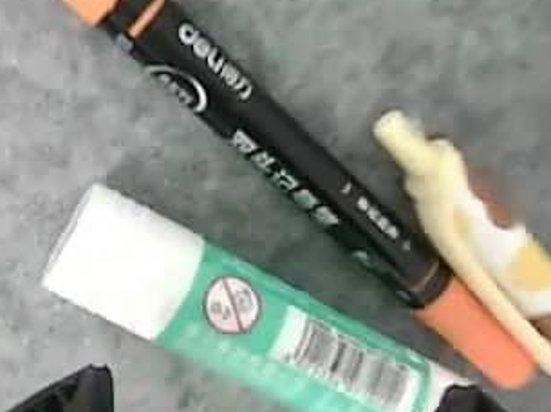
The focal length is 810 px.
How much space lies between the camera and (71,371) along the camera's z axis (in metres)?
0.155

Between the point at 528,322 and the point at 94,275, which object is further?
the point at 528,322

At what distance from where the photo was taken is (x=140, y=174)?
0.148 meters

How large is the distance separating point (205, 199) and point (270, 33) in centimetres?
3.2

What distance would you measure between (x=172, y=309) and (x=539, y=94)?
0.077 metres

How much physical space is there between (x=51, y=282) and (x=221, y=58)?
0.047 meters

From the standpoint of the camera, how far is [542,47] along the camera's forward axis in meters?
0.153

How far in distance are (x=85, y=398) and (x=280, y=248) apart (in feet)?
0.174

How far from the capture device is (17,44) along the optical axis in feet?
0.458

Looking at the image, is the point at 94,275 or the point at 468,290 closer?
the point at 94,275

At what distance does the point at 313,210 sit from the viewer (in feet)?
0.483

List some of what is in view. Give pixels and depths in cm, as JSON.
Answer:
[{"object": "orange-and-black marker", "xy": [181, 56], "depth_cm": 13.4}, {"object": "green-and-white glue stick", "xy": [255, 327], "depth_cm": 13.9}]

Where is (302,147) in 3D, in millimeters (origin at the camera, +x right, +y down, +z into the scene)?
(5, -10, 143)

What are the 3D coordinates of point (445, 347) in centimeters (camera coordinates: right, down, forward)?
(3.4, 2.8, 16.6)

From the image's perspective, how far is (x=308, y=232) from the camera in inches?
6.10

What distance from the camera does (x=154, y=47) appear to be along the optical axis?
5.21 inches

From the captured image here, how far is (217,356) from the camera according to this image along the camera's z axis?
5.54 inches
